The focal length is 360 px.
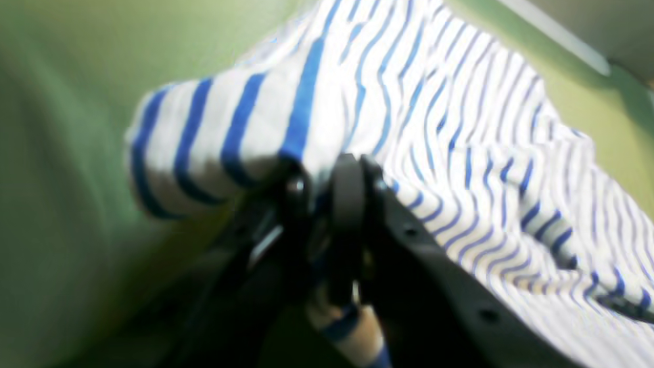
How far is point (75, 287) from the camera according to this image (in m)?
0.162

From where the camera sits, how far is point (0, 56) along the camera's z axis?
0.649ft

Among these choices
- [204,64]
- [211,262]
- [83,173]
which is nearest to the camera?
[211,262]

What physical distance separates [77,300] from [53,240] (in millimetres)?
32

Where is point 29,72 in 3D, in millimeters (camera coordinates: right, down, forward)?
(-167, -63, 201)

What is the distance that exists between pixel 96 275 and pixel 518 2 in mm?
664

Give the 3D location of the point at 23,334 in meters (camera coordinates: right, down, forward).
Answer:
(-0.130, 0.064, 0.147)

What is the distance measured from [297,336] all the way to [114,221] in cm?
11.2

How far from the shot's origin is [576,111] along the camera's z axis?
49.5 cm

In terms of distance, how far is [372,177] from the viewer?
10.4cm

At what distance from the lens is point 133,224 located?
0.186m

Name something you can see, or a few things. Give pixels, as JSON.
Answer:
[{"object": "shirt", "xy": [457, 110]}]

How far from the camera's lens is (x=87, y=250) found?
172 millimetres

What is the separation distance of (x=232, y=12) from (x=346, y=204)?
0.833ft

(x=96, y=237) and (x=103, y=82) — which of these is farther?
(x=103, y=82)

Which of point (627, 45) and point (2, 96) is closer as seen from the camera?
point (2, 96)

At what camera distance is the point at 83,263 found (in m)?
0.168

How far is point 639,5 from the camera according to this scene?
55.4 centimetres
